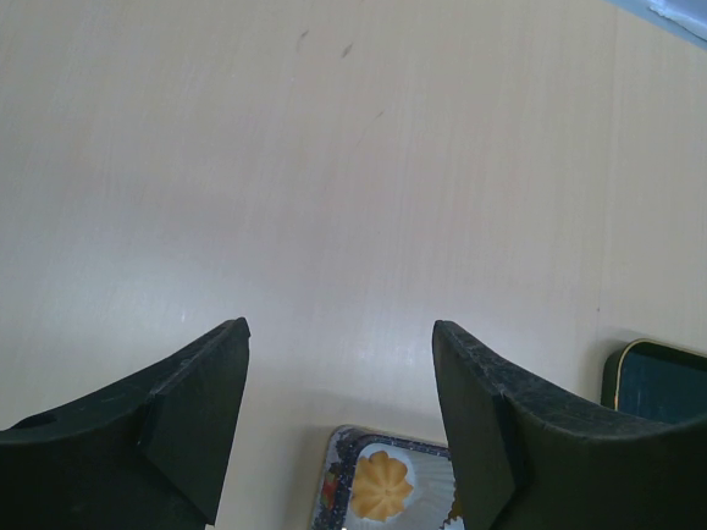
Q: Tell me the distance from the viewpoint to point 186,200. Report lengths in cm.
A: 30.6 centimeters
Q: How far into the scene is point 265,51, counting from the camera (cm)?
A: 34.1 centimeters
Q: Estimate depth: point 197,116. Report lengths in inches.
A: 12.5 inches
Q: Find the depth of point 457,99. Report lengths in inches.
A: 15.1 inches
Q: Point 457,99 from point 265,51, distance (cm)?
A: 15.3 centimeters
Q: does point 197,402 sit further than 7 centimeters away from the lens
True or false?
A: True
